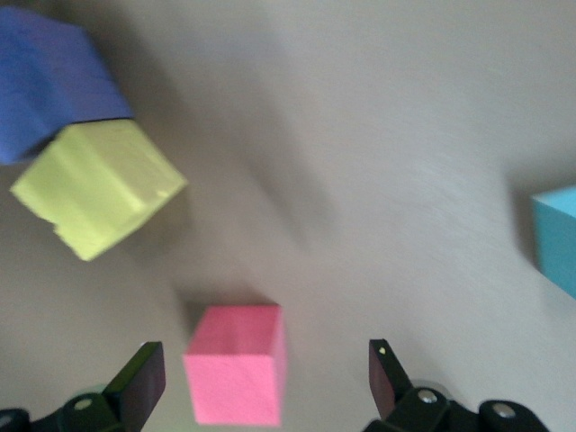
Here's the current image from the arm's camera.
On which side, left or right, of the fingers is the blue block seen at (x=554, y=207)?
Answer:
right
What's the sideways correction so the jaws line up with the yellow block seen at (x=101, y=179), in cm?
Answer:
left 9.4 cm
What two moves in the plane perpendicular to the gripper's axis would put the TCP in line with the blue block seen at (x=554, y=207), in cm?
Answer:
right 17.4 cm, up 6.0 cm
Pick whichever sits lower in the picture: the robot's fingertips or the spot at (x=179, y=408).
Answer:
the spot at (x=179, y=408)
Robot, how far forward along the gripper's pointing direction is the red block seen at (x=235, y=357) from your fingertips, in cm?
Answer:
5.6 cm
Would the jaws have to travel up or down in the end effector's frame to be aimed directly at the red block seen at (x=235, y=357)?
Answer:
down
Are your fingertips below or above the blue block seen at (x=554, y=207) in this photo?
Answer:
below
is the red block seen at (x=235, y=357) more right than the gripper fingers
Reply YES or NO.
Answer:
NO
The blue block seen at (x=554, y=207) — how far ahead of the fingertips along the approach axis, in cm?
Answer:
5.4 cm
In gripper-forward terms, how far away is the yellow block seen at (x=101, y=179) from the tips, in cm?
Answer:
3.8 cm
